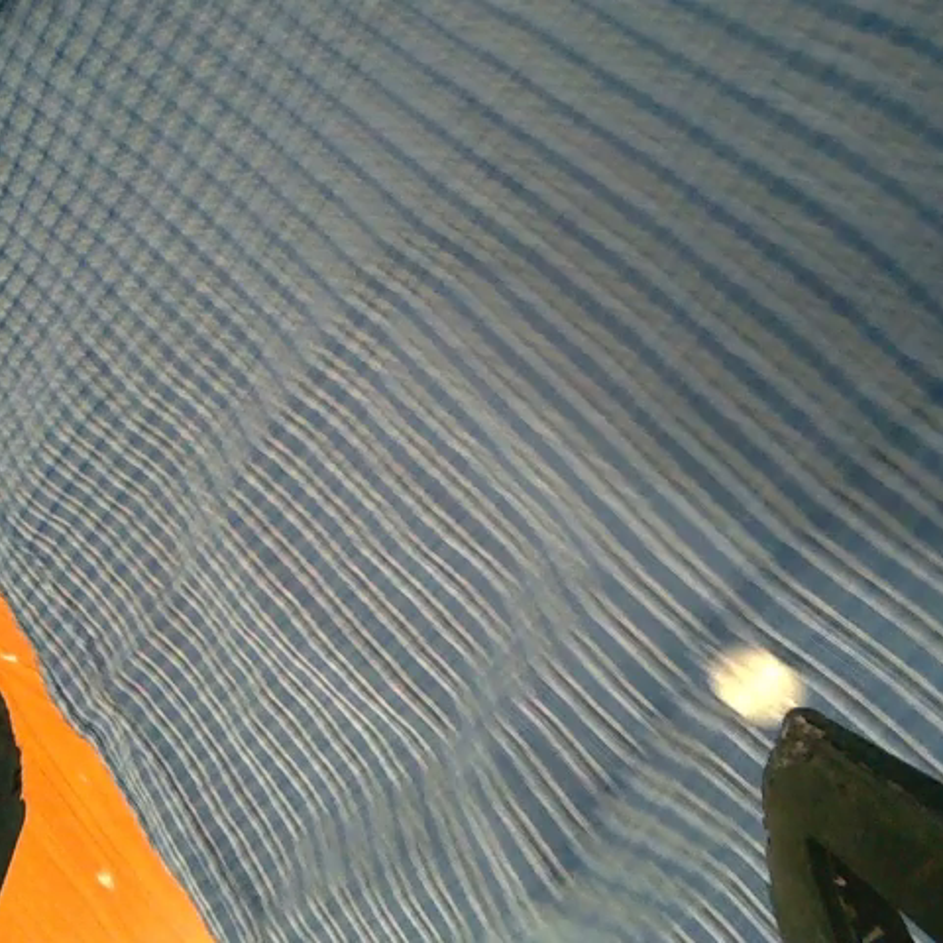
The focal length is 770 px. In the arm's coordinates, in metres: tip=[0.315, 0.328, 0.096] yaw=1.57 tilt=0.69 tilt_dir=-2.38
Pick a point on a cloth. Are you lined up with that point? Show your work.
Cloth: pixel (391, 382)
Spot straight below the gripper: (586, 615)
Gap right in the image ≈ -0.047 m
Gap up in the image ≈ 0.053 m
Image right, in the arm's axes = (cos(yaw), sin(yaw)) = (cos(1.57), sin(1.57)) = (0.001, 1.000)
Image up, in the arm's axes = (-sin(yaw), cos(yaw)) = (-1.000, 0.001)
Move = gap right × image right + gap up × image up = -0.047 × (0.001, 1.000) + 0.053 × (-1.000, 0.001) = (-0.053, -0.047) m
New position = tip + move = (0.315, 0.328) + (-0.053, -0.047) = (0.262, 0.281) m
Distance to move = √((-0.053)² + (-0.047)²) = 0.071 m
Lined up (within 0.02 m)? 0.071 ≥ 0.02, so no
